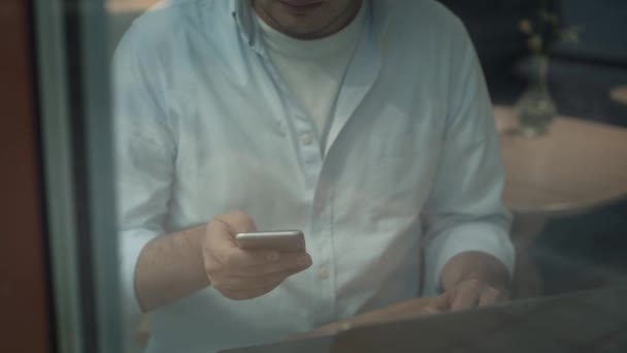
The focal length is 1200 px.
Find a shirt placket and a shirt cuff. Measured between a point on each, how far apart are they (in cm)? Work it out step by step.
Shirt placket: pixel (315, 201), depth ≈ 164.1 cm
Shirt cuff: pixel (462, 245), depth ≈ 178.1 cm
Gap in the image plane ≈ 22.9 cm
Depth gap = 178.1 - 164.1 = 14.0 cm
Straight-line distance = √(gap in the image plane² + depth gap²) = √(22.9² + 14.0²) = 26.8 cm
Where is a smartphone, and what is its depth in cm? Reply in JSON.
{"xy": [272, 241], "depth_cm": 155.5}
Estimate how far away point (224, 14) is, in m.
1.608
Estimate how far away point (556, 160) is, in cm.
220.7
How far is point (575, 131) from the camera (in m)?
2.070
